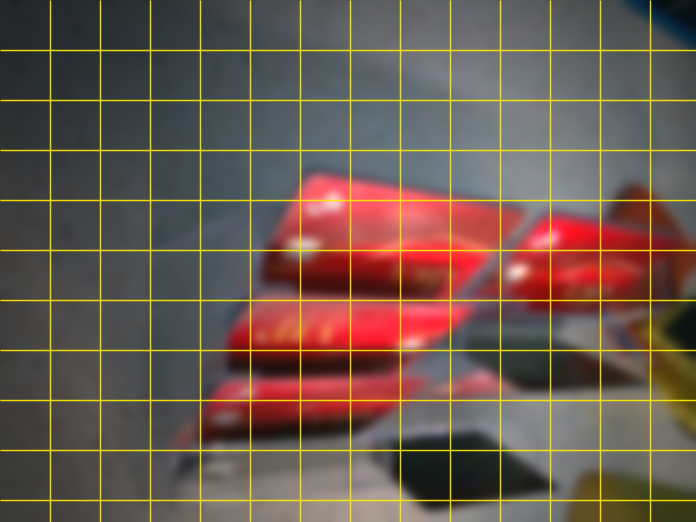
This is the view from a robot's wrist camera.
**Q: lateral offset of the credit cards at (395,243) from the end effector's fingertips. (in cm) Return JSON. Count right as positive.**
{"right_cm": 3.7}

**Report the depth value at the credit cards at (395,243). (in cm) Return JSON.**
{"result_cm": 18.4}

